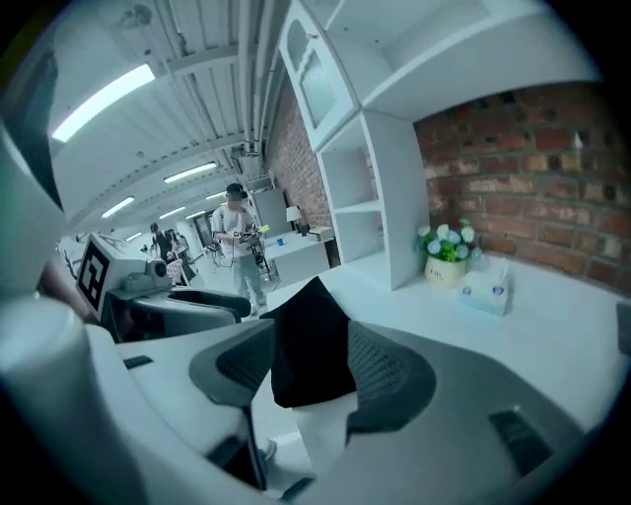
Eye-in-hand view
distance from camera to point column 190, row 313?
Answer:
That's 100 mm.
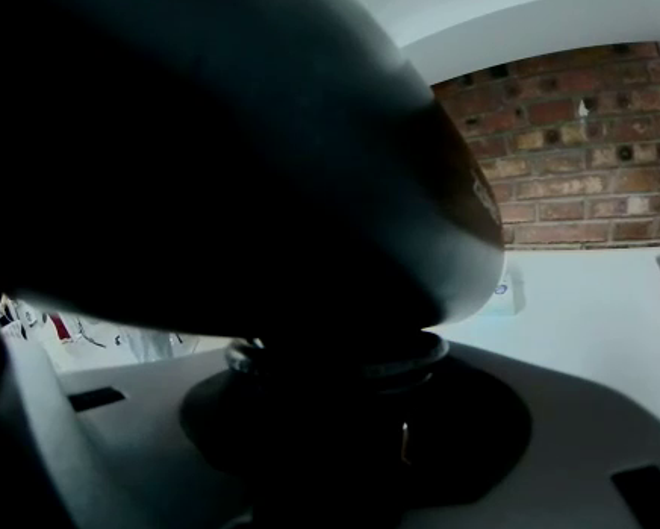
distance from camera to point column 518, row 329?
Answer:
That's 356 mm.
